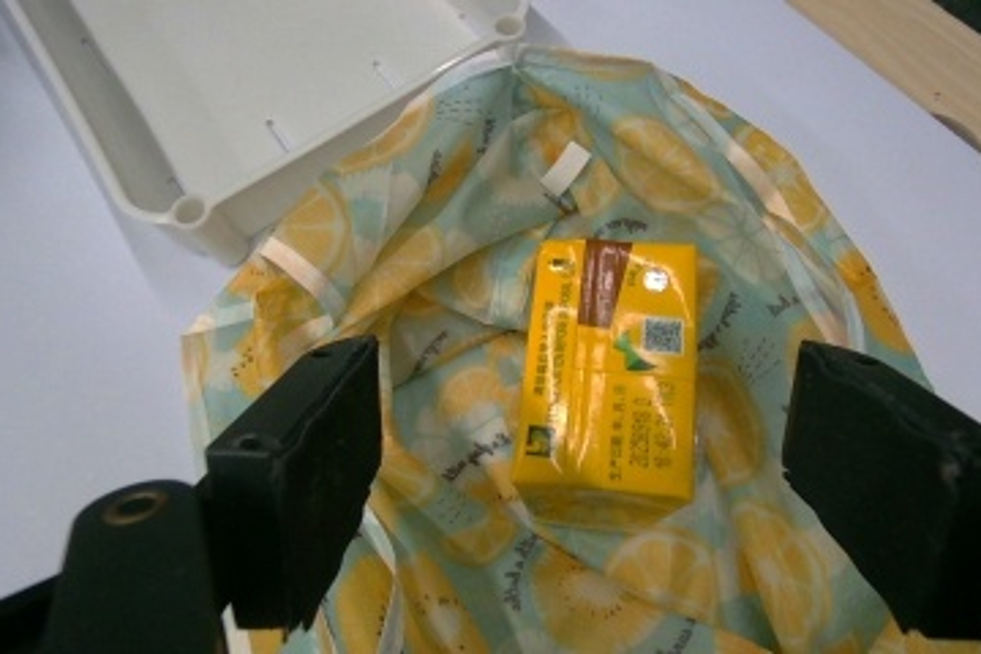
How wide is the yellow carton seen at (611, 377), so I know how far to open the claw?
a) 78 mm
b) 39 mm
b)
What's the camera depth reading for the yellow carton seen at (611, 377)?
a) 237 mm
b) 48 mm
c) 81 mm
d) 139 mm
d)
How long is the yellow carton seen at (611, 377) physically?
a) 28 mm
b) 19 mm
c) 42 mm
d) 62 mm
d)
